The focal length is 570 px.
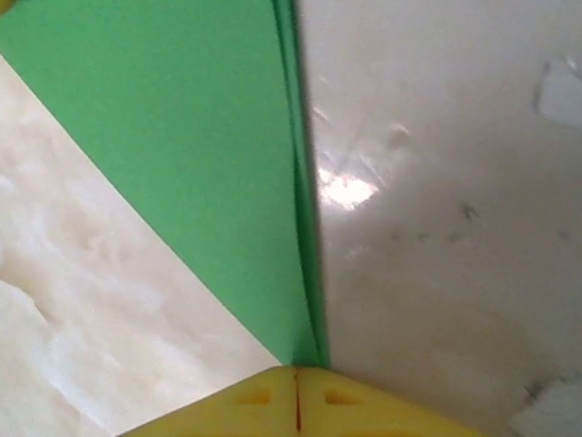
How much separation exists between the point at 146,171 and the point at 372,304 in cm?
4.2

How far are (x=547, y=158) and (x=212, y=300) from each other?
0.059 metres

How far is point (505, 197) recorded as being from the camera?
0.067 meters

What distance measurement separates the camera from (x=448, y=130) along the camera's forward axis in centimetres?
6.7

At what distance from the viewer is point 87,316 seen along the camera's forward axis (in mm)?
119

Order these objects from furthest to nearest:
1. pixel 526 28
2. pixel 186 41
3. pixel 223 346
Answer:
pixel 223 346
pixel 186 41
pixel 526 28

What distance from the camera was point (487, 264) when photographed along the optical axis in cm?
7.2

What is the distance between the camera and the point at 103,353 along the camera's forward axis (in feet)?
0.396

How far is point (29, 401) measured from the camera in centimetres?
14.5

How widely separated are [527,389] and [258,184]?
46mm

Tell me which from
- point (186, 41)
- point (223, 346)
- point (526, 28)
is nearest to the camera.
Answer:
point (526, 28)

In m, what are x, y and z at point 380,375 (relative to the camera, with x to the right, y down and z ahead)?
(0.013, 0.023, 0.087)

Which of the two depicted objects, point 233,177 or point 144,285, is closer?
point 233,177

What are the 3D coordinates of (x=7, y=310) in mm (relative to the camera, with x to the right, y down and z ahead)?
(-66, 21, 134)

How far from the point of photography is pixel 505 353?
0.246 feet

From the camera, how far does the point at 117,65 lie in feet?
0.290

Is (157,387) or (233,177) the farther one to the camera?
(157,387)

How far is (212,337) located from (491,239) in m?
0.053

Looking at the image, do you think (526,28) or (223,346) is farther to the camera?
(223,346)

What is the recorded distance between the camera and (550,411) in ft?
0.246

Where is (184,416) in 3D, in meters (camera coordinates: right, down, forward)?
(-0.014, 0.026, 0.076)

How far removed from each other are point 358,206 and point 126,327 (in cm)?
6.0

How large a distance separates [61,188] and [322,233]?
0.055 m
